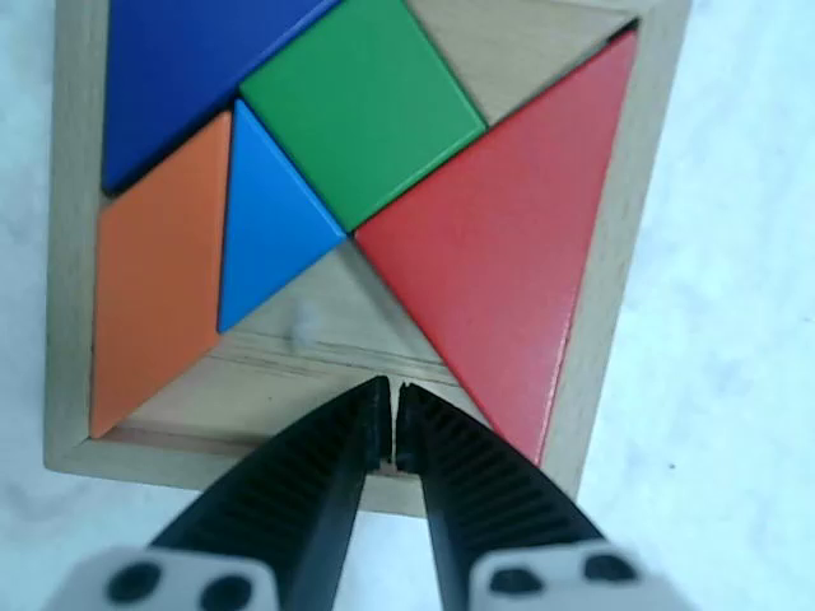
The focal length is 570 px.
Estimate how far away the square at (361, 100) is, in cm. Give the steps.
Physical size ≈ 3.8 cm
Edges: (308, 29), (421, 179)
Size in pixels = √((421 − 308)² + (179 − 29)²) = 188 px
Distance from the camera = focal length × physical size / size in pixels = 570 × 3.8 / 188 = 11.5 cm
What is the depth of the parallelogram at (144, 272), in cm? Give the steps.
Physical size ≈ 2.7 cm
Edges: (97, 270), (220, 277)
Size in pixels = √((220 − 97)² + (277 − 270)²) = 123 px
Distance from the camera = focal length × physical size / size in pixels = 570 × 2.7 / 123 = 12.5 cm
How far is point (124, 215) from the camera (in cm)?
12.6
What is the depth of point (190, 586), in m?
0.069
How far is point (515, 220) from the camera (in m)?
0.132
